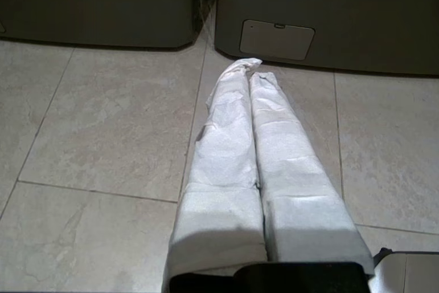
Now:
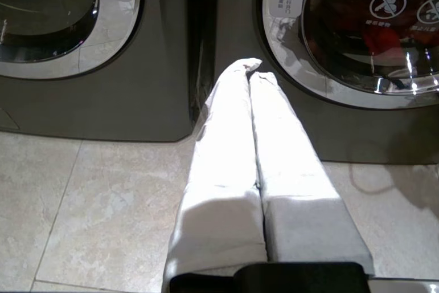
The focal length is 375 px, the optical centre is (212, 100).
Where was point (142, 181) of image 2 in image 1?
[139, 87]
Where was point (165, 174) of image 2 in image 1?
[165, 81]
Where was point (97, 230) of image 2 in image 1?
[88, 133]
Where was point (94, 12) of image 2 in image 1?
out of view
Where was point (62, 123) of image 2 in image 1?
[52, 21]
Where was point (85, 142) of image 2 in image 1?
[77, 49]
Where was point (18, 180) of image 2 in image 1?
[2, 85]
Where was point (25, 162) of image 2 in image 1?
[11, 67]
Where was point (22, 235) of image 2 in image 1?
[5, 137]
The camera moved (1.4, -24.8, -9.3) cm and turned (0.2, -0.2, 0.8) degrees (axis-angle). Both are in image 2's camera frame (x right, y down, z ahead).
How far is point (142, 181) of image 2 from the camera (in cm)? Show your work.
In image 1: (139, 87)
Lens distortion: small
Corrected for the turn = (139, 87) rotated by (-0.2, 0.2, -0.8) degrees = (140, 89)
Shift in y = 89 - 181 = -92 px
Pixels from centre = 89 - 100 = -11 px
Depth = (focal length * move down - pixels from centre * move ahead) / shift = (375 * (-24.8) - (-11) * (-9.3)) / (-92) = (-9300 - 102.3) / (-92) = -9402.3 / (-92) = 102.2 cm
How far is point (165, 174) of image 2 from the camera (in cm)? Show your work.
In image 1: (165, 81)
Lens distortion: small
Corrected for the turn = (165, 81) rotated by (-0.2, 0.2, -0.8) degrees = (166, 83)
Shift in y = 83 - 174 = -91 px
Pixels from centre = 83 - 100 = -17 px
Depth = (focal length * move down - pixels from centre * move ahead) / shift = (375 * (-24.8) - (-17) * (-9.3)) / (-91) = (-9300 - 158.1) / (-91) = -9458.1 / (-91) = 103.9 cm
